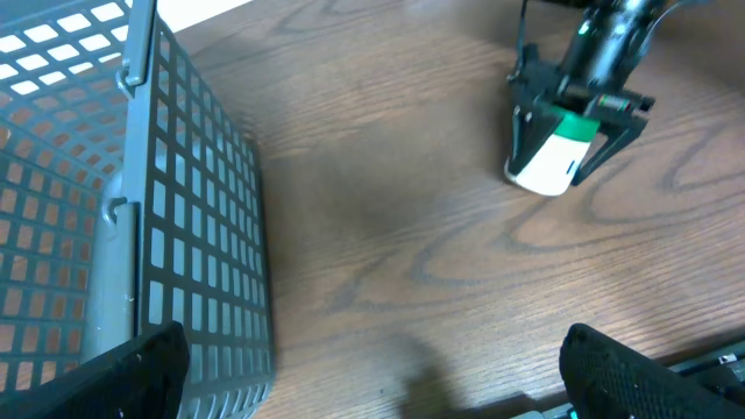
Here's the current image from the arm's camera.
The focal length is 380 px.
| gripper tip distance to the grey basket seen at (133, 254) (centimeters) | 16.3 |
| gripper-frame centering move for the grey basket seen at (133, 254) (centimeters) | left: 12.7 / down: 3.6 |
